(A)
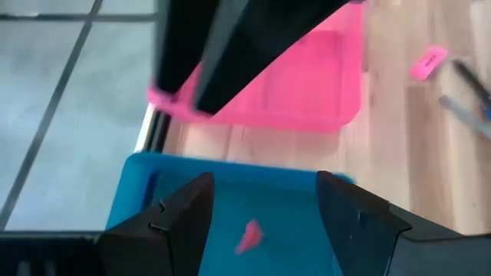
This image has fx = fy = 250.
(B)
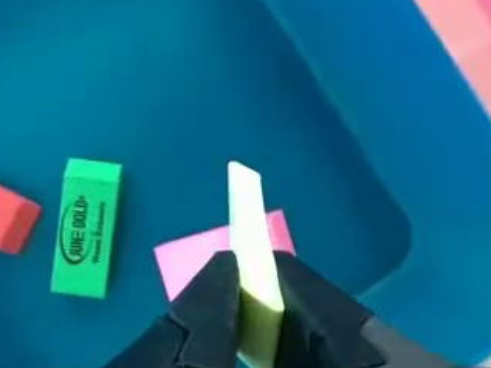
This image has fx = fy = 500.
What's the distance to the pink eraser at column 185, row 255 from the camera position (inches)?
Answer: 7.2 inches
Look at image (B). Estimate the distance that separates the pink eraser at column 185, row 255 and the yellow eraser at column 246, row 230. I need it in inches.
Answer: 3.2 inches
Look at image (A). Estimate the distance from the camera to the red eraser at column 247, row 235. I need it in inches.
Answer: 11.7 inches
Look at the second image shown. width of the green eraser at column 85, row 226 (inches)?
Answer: 0.8 inches
